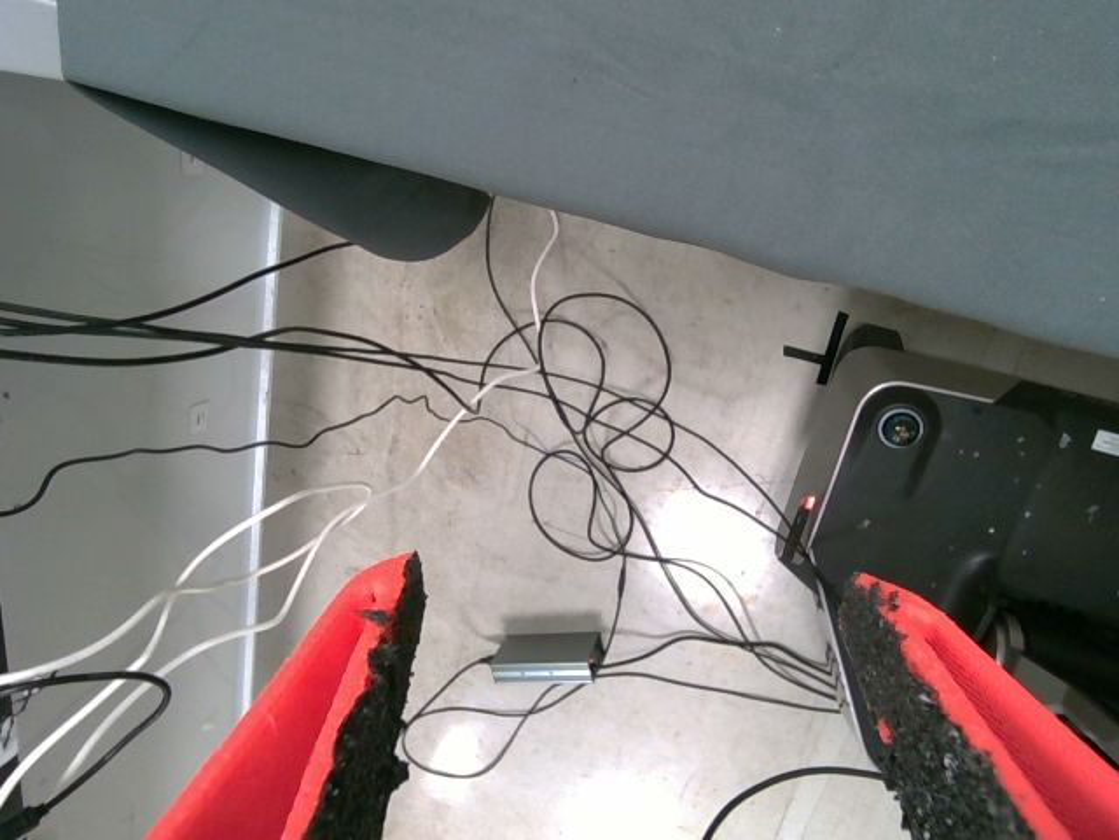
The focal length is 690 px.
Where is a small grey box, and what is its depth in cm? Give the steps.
Pixel: (534, 657)
Endpoints: (491, 660), (602, 656)
Size in the image = sqrt((602 - 491)**2 + (660 - 656)**2) = 111 px
Physical size ~ 23.0 cm
Distance = focal length * physical size / size in the image = 690 * 23.0 / 111 = 143.0 cm
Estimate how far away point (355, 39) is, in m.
0.249
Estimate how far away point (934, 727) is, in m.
0.074
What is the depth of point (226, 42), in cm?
26.3
